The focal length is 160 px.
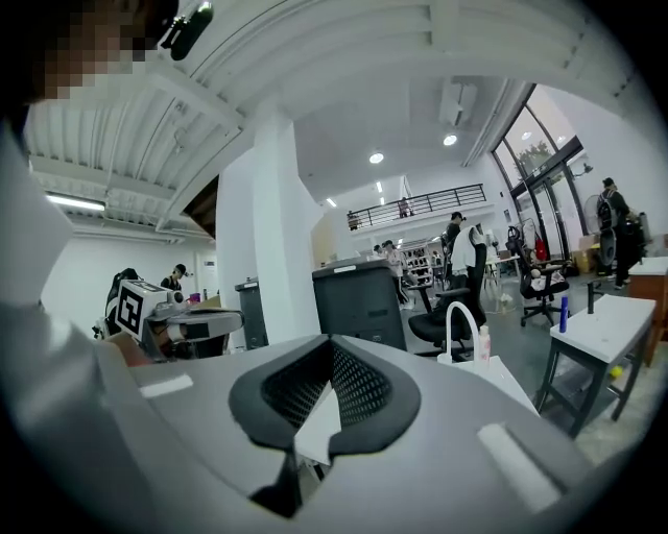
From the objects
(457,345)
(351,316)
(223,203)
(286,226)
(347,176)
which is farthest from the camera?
(347,176)

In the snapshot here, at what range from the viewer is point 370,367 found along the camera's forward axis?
7.3cm

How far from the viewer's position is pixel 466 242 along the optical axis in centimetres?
102.9

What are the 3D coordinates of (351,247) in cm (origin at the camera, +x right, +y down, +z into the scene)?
(23.7, -20.4, 215.7)

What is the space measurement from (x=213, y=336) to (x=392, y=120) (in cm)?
577.6

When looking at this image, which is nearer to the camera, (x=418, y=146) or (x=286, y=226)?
(x=286, y=226)

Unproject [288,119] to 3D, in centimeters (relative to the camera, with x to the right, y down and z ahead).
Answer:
(-37.9, -119.5, 102.0)

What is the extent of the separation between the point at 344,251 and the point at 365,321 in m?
1.306

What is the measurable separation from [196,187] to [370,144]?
5139 millimetres

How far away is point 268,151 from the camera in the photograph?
0.843m

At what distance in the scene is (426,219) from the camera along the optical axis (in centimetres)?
532.3

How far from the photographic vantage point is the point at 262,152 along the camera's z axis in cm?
86.3

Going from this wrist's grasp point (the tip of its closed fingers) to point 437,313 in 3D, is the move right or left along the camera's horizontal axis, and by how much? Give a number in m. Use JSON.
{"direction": "right", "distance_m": 0.829}

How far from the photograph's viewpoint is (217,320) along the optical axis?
178mm

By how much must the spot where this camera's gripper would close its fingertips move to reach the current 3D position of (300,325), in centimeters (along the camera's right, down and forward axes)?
(-16.6, 27.1, 65.6)

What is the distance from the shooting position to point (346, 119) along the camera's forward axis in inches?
139.45

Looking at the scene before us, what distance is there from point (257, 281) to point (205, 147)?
1.582 m

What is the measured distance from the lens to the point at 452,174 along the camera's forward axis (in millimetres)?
4873

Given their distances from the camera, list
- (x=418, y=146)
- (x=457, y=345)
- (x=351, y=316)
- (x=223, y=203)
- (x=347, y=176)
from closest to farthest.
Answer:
(x=351, y=316), (x=457, y=345), (x=223, y=203), (x=418, y=146), (x=347, y=176)

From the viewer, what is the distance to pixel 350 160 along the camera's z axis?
5.125m

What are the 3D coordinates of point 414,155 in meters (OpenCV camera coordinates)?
(3.041, -4.013, 4.891)

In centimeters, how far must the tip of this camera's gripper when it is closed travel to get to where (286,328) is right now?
73.7

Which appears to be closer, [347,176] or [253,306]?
[253,306]

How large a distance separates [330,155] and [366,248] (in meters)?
3.720

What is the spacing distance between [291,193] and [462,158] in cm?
751.3

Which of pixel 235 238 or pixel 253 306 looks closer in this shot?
pixel 253 306

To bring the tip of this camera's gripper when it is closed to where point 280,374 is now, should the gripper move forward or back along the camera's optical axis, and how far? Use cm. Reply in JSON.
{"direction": "back", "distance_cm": 4.3}
